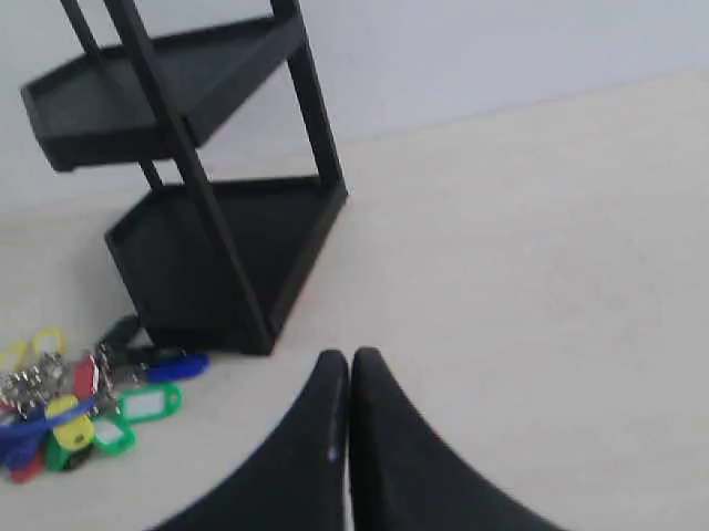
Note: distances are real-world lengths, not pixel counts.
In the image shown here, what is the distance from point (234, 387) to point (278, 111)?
395mm

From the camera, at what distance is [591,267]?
1.372ft

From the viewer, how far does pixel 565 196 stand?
0.502 m

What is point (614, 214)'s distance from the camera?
18.29 inches

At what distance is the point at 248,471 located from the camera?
0.071 meters

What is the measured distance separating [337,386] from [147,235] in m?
0.538

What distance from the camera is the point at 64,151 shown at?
0.349m

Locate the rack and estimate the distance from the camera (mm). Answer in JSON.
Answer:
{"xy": [223, 254], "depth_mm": 367}

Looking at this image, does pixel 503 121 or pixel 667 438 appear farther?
pixel 503 121

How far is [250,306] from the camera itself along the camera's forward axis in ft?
1.286

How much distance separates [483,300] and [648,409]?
13.3cm

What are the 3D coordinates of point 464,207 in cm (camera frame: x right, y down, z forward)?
(10.8, -3.4, 52.6)

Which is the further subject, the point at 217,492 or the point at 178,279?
the point at 178,279

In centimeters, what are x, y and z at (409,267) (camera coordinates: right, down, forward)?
(4.9, 2.1, 46.9)

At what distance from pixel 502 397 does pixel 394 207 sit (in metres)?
0.257

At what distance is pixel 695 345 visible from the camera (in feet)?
1.120

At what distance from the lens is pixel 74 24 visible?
1.784 feet

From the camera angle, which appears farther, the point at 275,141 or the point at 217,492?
the point at 275,141
